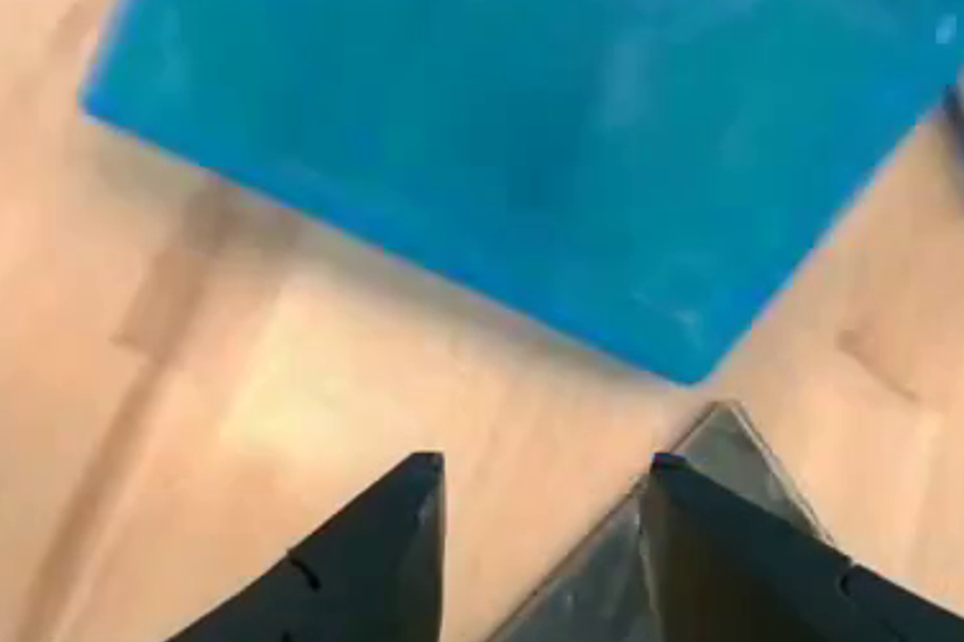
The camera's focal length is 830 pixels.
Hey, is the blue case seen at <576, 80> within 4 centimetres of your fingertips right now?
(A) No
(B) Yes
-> A
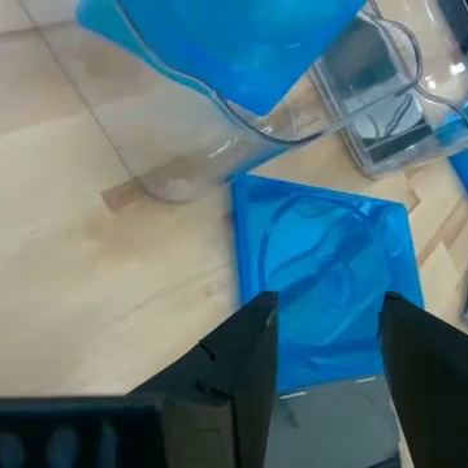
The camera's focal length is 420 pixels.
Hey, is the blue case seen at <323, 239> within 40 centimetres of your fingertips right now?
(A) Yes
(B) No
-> A
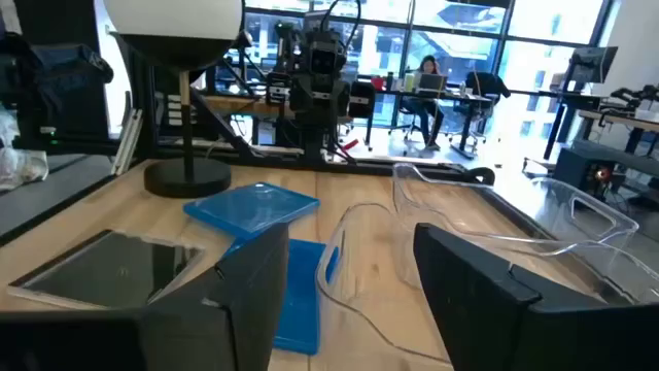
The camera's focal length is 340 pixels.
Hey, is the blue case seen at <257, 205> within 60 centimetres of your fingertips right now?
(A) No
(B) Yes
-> B
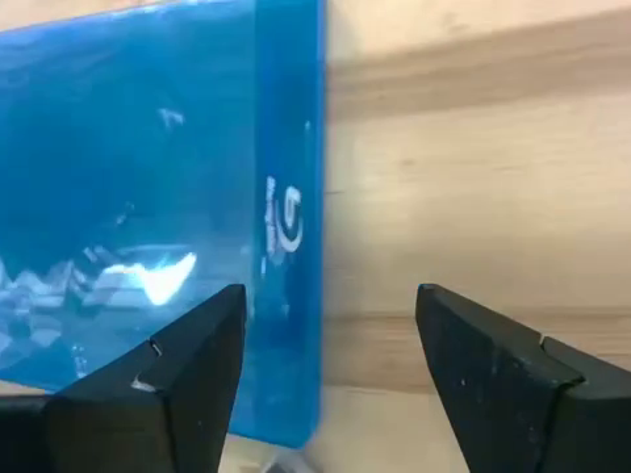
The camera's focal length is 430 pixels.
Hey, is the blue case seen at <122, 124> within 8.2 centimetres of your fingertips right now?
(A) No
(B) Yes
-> A
